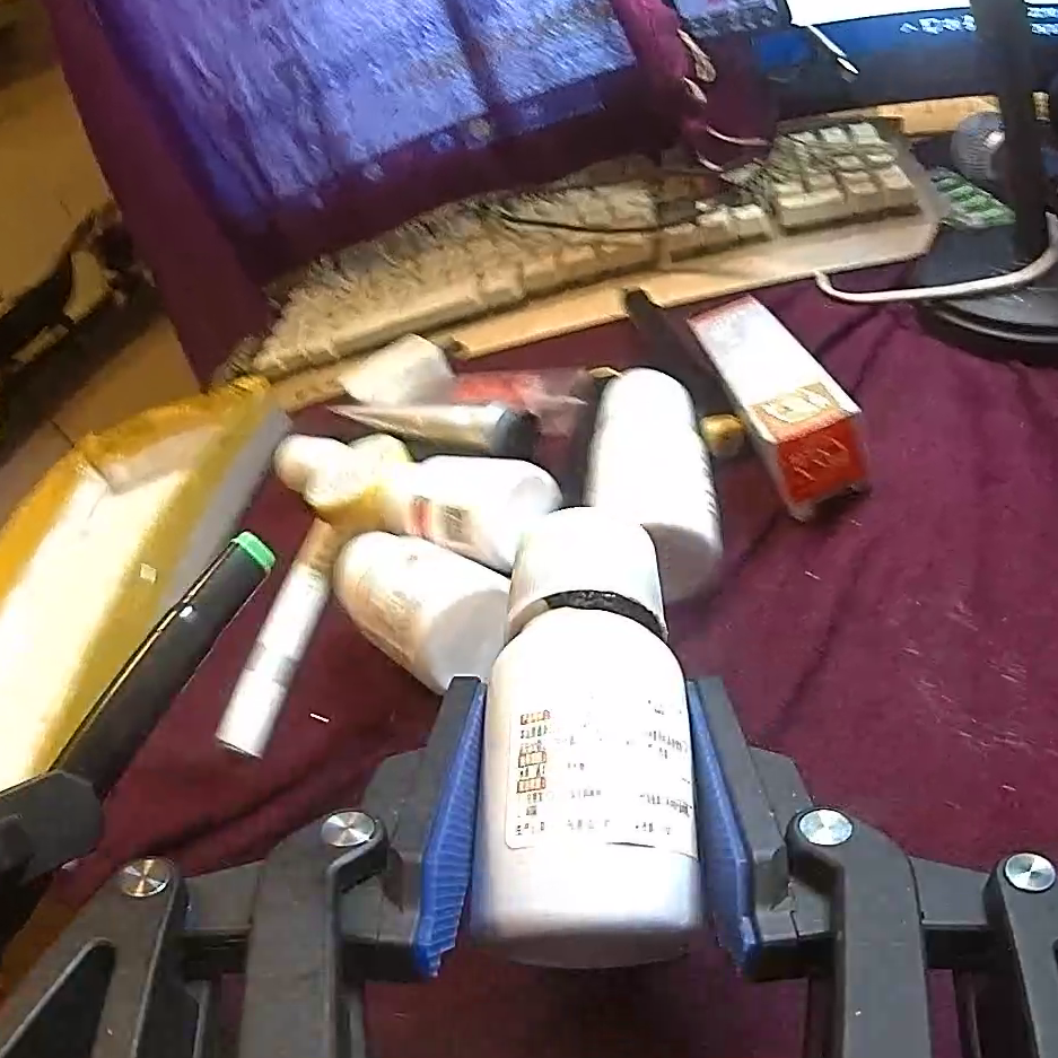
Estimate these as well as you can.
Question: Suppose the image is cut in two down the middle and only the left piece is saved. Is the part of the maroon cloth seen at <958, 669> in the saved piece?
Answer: No.

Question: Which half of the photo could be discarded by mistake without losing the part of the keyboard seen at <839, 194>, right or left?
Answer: Left.

